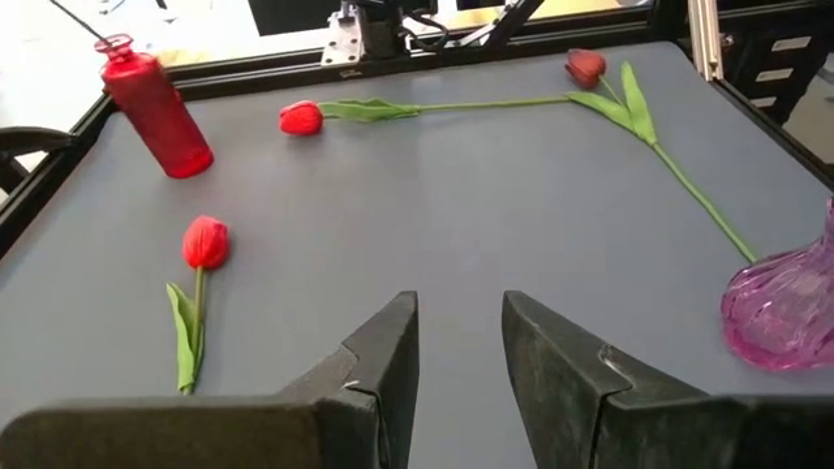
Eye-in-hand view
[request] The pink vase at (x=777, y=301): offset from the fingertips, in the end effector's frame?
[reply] Right 7.0 inches, then down 2.0 inches, then forward 3.9 inches.
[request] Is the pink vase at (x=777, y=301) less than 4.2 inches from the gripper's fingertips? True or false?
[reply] False.
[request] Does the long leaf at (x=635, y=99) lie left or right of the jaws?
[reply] Right.
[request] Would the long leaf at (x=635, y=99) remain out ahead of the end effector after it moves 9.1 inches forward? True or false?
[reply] True.
